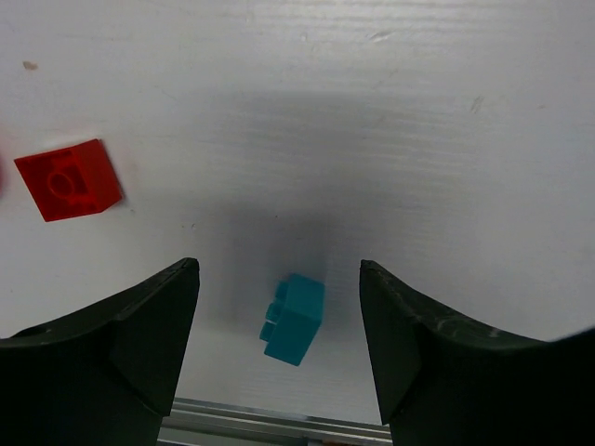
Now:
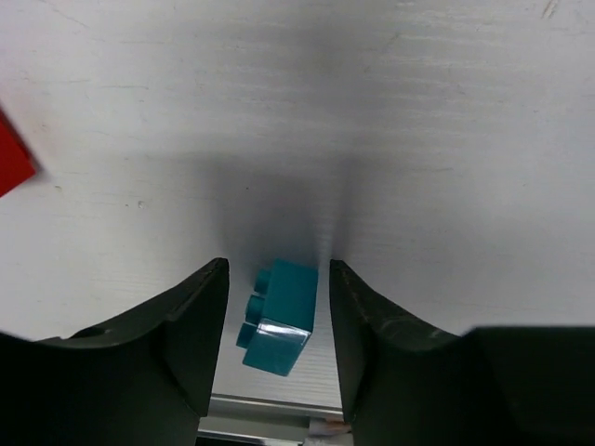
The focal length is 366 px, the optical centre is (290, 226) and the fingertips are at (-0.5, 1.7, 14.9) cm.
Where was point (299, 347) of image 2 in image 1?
[310, 340]
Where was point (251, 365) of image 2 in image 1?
[270, 355]
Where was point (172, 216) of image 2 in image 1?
[216, 238]
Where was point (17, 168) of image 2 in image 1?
[111, 194]
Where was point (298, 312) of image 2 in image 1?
[310, 315]
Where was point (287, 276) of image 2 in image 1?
[301, 287]
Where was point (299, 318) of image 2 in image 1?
[311, 319]
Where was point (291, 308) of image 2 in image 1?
[304, 311]
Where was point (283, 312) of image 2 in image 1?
[298, 314]
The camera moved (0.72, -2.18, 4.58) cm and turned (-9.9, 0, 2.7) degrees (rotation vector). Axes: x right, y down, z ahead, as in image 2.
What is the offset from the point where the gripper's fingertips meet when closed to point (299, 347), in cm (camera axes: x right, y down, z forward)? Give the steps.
Same point in image 1: (310, 340)
Lens distortion: small
Without the rotation = (310, 340) rotated by (9.9, 0, -2.7) degrees = (313, 273)
Shift in y = 273 - 347 = -74 px
Pixels from centre = 273 - 226 = 47 px
Depth = (focal length * move down - pixels from centre * move ahead) / shift = (366 * (-2.18) - 47 * 4.58) / (-74) = (-797.88 - 215.26) / (-74) = -1013.14 / (-74) = 13.7 cm
Right of the camera = (x - centre x) * depth / focal length = (299 - 290) * 13.7 / 366 = 0.3 cm
Down from the camera = (y - centre y) * depth / focal length = (347 - 226) * 13.7 / 366 = 4.5 cm
Offset = (right, down, depth) - fingertips = (0.3, 4.5, 13.7) - (-0.5, 1.7, 14.9) = (0.8, 2.8, -1.2) cm
Between the fingers? maybe
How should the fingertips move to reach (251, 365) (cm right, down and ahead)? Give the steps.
Same point in image 1: (270, 355)
Lens distortion: small
Without the rotation = (270, 355) rotated by (9.9, 0, -2.7) degrees = (275, 288)
Shift in y = 288 - 365 = -77 px
Pixels from centre = 288 - 226 = 62 px
Depth = (focal length * move down - pixels from centre * move ahead) / shift = (366 * (-2.18) - 62 * 4.58) / (-77) = (-797.88 - 283.96) / (-77) = -1081.84 / (-77) = 14.0 cm
Right of the camera = (x - centre x) * depth / focal length = (251 - 290) * 14.0 / 366 = -1.5 cm
Down from the camera = (y - centre y) * depth / focal length = (365 - 226) * 14.0 / 366 = 5.3 cm
Offset = (right, down, depth) - fingertips = (-1.5, 5.3, 14.0) - (-0.5, 1.7, 14.9) = (-1.0, 3.6, -0.9) cm
Between the fingers? maybe
